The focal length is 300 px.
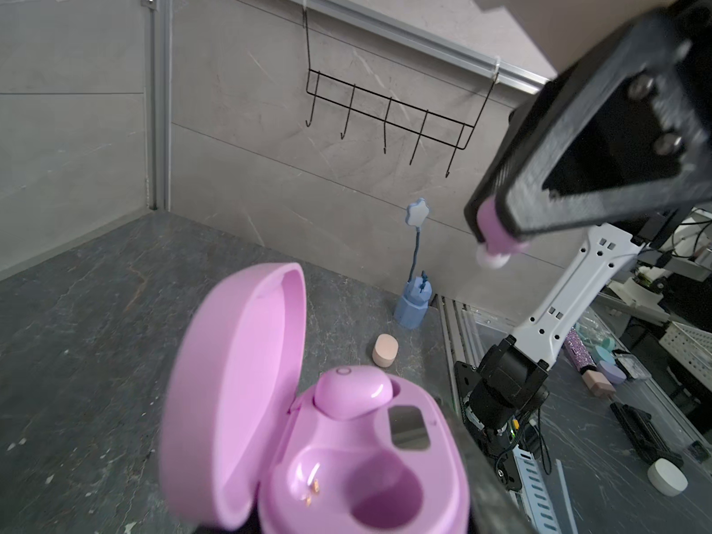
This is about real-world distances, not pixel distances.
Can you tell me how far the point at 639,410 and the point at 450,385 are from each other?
406 millimetres

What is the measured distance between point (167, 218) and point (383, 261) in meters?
0.51

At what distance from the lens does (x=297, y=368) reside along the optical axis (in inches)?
3.76

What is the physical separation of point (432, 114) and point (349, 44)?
0.20 m

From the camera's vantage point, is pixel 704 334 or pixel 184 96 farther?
pixel 704 334

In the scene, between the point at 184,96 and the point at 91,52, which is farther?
the point at 184,96

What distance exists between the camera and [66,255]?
0.52 meters

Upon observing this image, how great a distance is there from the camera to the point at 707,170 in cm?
9.8

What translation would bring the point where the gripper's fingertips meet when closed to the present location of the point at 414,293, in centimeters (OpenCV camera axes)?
(11.6, 0.2, 50.6)

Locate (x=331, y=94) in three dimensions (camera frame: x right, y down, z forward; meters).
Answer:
(-0.048, -0.332, 0.602)

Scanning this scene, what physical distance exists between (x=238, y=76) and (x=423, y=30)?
380 mm

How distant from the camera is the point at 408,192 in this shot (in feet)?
2.20

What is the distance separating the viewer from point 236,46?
59.0cm

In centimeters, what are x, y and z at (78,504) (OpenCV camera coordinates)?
(-25.3, 20.3, 29.5)

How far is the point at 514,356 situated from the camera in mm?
415

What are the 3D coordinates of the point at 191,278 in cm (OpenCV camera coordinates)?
(-30.2, 1.8, 56.6)

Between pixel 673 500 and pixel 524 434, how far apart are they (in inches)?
9.86

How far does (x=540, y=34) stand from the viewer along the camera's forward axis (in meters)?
0.13

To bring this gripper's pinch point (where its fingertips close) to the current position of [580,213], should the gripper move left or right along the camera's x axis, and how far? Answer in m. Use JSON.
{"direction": "right", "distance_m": 0.076}

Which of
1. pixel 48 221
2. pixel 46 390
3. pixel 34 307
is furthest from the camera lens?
pixel 48 221

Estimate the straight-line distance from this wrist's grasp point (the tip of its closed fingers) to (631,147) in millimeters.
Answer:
136

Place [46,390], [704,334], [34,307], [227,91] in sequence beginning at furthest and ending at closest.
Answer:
[704,334] > [227,91] > [34,307] > [46,390]

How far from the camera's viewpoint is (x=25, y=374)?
36.5cm

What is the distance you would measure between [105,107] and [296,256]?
1.499ft

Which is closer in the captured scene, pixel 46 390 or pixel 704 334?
pixel 46 390

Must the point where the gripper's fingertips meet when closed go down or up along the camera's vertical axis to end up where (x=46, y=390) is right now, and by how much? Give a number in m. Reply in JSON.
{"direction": "down", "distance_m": 0.083}

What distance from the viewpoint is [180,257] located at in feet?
1.98
